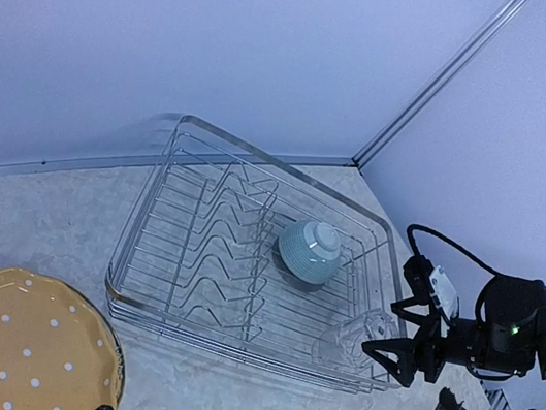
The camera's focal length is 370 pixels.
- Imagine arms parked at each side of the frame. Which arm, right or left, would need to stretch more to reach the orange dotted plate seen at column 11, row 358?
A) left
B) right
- B
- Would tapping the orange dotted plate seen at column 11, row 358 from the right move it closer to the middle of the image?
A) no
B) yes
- A
